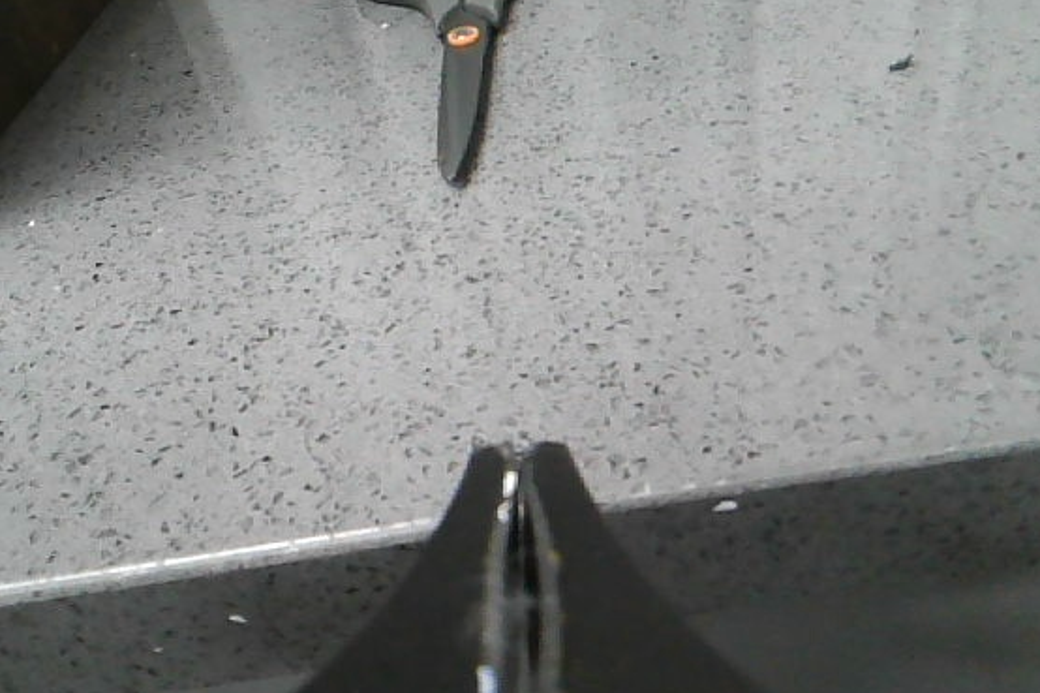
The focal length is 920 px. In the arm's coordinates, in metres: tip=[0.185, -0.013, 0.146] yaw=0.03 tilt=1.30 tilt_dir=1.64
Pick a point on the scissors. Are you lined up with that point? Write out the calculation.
Scissors: at (455, 2)
Going straight down, the gripper lands at: (569, 683)
Error right in the picture ≈ -0.020 m
Error up in the picture ≈ 0.254 m
Picture right, in the arm's axes = (cos(yaw), sin(yaw)) = (cos(0.03), sin(0.03)) = (1.000, 0.030)
Picture up, in the arm's axes = (-sin(yaw), cos(yaw)) = (-0.030, 1.000)
Move = error right × picture right + error up × picture up = -0.020 × (1.000, 0.030) + 0.254 × (-0.030, 1.000) = (-0.028, 0.253) m
Goal = tip + move = (0.185, -0.013) + (-0.028, 0.253) = (0.157, 0.240) m
Distance to move = √((-0.028)² + 0.253²) = 0.255 m
Lined up (within 0.02 m)? 0.255 ≥ 0.02, so no
